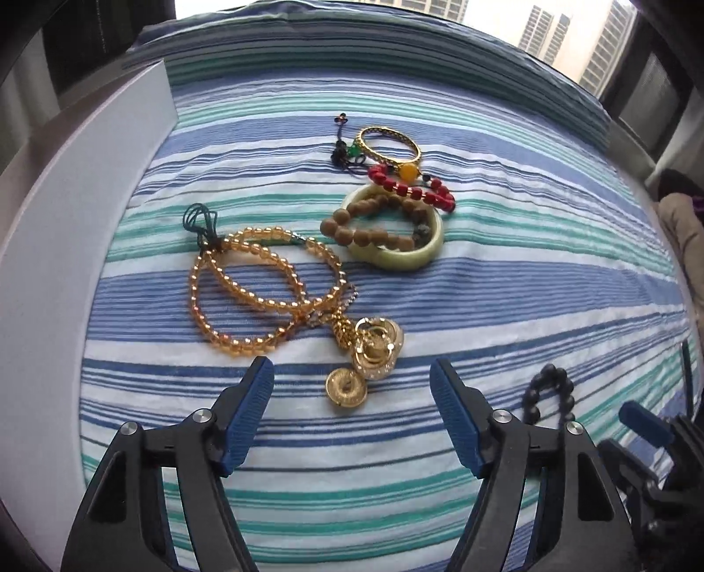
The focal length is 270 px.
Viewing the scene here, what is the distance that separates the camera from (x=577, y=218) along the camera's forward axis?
0.243m

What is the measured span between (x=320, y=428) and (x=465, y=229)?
176mm

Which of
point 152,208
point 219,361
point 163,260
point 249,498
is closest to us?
point 249,498

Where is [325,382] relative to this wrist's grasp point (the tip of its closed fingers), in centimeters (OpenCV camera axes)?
(-1.3, 1.5, 1.0)

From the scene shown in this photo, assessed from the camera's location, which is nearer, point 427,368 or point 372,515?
point 372,515

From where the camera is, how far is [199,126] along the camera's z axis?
245mm

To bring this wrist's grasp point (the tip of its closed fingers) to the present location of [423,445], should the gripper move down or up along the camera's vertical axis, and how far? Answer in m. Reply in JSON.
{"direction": "down", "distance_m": 0.051}

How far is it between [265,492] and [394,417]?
0.270 ft

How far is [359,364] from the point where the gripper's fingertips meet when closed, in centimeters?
1.0

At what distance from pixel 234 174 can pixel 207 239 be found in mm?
87

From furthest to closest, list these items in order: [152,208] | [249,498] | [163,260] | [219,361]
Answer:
[152,208]
[163,260]
[219,361]
[249,498]

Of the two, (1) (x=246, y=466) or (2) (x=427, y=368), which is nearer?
(1) (x=246, y=466)

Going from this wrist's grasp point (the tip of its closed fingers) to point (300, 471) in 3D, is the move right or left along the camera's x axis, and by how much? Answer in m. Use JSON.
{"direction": "left", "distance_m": 0.025}

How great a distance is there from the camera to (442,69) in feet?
1.194

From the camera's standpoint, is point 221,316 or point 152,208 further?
point 152,208

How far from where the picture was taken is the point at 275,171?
21.2 centimetres

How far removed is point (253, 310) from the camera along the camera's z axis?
0.506 ft

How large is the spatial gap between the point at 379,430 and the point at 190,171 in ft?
0.854

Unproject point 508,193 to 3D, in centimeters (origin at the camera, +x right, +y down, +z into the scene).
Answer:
(16.5, -10.0, 23.6)

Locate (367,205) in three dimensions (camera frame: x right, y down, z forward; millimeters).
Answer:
(12, -58, 181)

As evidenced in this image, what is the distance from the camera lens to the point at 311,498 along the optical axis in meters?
0.110

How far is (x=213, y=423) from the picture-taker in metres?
0.070

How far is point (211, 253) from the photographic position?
0.514 feet

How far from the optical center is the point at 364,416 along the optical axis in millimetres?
134

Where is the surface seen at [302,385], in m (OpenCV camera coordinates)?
(-0.026, 0.051, 0.138)

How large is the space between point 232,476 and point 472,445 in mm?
120

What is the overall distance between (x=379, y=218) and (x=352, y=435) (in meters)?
0.148
